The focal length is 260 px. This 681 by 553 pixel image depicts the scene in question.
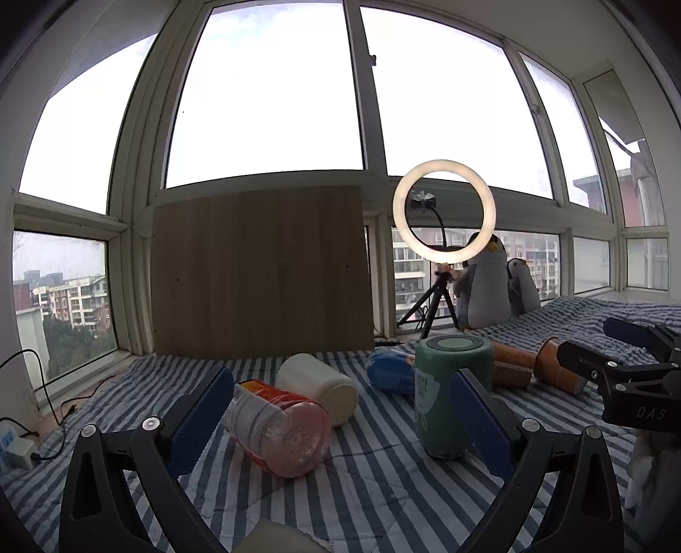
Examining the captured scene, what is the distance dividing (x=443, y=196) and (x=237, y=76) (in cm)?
76.7

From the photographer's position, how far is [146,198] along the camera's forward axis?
0.560 m

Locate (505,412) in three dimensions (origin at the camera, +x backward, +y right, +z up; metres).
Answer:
(-0.069, 0.056, -0.042)

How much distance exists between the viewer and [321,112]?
25.43 inches

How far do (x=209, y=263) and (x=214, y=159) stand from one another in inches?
12.38

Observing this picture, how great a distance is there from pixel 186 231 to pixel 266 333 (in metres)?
0.326

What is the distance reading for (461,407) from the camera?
9.3 centimetres

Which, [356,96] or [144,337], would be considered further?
[356,96]

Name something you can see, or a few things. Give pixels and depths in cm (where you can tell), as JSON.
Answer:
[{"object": "white cup", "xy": [319, 385], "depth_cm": 28.7}, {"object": "blue cup", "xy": [390, 372], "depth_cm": 35.8}, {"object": "green cup", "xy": [443, 396]}, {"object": "red-and-pink cup", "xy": [279, 430], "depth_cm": 19.3}]

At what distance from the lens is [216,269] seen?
567 mm

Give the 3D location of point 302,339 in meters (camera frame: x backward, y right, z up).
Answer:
(-0.588, -0.089, -0.114)

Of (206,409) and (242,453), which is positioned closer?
(206,409)

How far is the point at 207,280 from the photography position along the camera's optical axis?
0.563m

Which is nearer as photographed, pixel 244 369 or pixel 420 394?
pixel 420 394

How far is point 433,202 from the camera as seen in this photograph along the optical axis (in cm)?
64.6

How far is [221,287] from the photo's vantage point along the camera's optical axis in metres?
0.567

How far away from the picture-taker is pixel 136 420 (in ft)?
0.848

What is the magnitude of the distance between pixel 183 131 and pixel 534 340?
1.118 m
